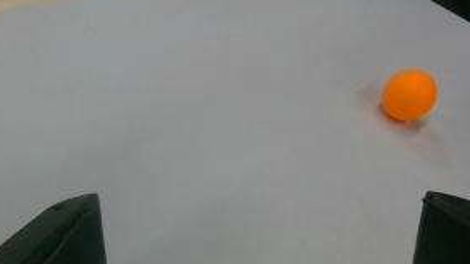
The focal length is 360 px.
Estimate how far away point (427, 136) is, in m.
0.29
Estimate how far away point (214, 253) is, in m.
0.20
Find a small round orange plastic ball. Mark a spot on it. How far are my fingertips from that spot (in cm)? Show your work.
Where the fingertips would meet: at (256, 208), depth ~ 11.2 cm
Small round orange plastic ball: at (410, 86), depth ~ 27.3 cm
Forward = object depth - fingertip depth = 27.3 - 11.2 = 16.1 cm
Right of the fingertips ~ 13.3 cm
Down from the fingertips ~ -8.3 cm
Straight-line distance = sqrt(forward**2 + right**2 + down**2) = sqrt(16.1**2 + 13.3**2 + (-8.3)**2) = 22.5 cm
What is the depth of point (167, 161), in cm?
23.2
